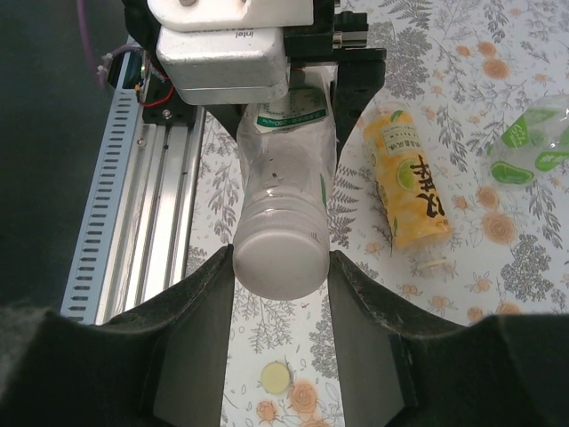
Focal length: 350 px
### How much distance separates the camera from the white cap at (280, 262)? Measure in cm.
~13.7 cm

### How much distance separates the camera from the ribbed aluminium rail at (133, 231)? Measure in cm.
~42.0 cm

### How much distance separates the camera from the loose pale yellow-green cap at (276, 377)? Measure in cm.
~36.3 cm

### How much distance separates the camera from the yellow-labelled amber bottle at (407, 191)? Measure in cm.
~38.2 cm

### How much distance separates the camera from pixel (37, 253)? Measure in cm.
~40.8 cm

### How much distance separates the camera from pixel (224, 182)? Measure in cm.
~44.7 cm

### For pixel (404, 361) and pixel (514, 295), which is farther from the camera?
pixel (514, 295)

### What's the depth of pixel (412, 217) in this frame? Measure in cm.
~37.3 cm

